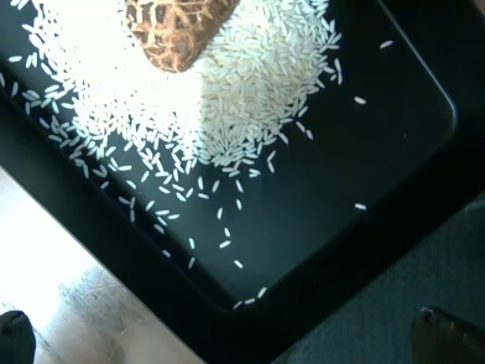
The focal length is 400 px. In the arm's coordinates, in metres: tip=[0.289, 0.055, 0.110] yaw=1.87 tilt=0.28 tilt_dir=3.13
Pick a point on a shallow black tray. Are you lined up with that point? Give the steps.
Shallow black tray: pixel (408, 151)
Going straight down, the gripper lands at: (201, 210)
Gap right in the image ≈ 0.109 m
Gap up in the image ≈ 0.032 m
Image right, in the arm's axes = (cos(yaw), sin(yaw)) = (cos(1.87), sin(1.87)) = (-0.295, 0.956)
Image up, in the arm's axes = (-sin(yaw), cos(yaw)) = (-0.956, -0.295)
Move = gap right * image right + gap up * image up = 0.109 * (-0.295, 0.956) + 0.032 * (-0.956, -0.295) = (-0.063, 0.095) m
Goal = tip + move = (0.289, 0.055) + (-0.063, 0.095) = (0.226, 0.150) m
Distance to move = sqrt((-0.063)^2 + 0.095^2) = 0.114 m
Lined up (within 0.02 m)? 0.114 >= 0.02, so no
